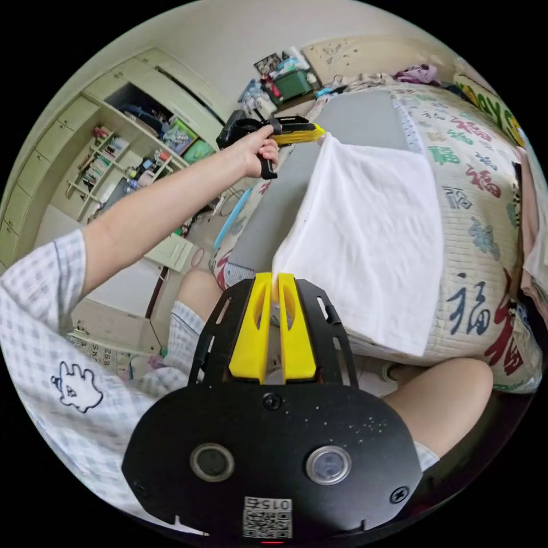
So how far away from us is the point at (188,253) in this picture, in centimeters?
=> The point at (188,253) lies at roughly 224 cm from the camera.
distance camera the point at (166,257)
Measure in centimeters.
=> The point at (166,257) has a depth from the camera of 199 cm.
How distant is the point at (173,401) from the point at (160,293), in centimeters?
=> The segment joining the point at (160,293) and the point at (173,401) has a length of 310 cm.
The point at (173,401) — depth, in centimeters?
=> Measured from the camera, the point at (173,401) is 4 cm away.
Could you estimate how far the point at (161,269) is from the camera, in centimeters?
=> The point at (161,269) has a depth from the camera of 247 cm.
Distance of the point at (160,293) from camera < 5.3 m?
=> yep
